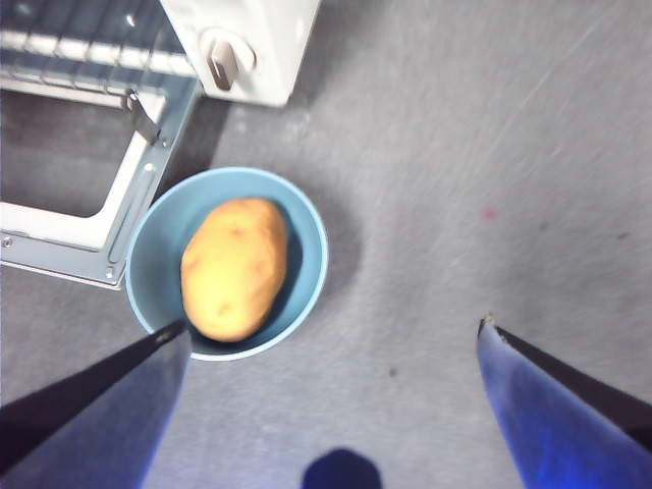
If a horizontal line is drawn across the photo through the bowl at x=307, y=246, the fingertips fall below it.
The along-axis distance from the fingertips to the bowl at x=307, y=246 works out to 170mm.
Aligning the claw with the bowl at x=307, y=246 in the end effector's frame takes 18mm left and 40mm down.
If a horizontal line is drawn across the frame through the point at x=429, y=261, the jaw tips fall below it.
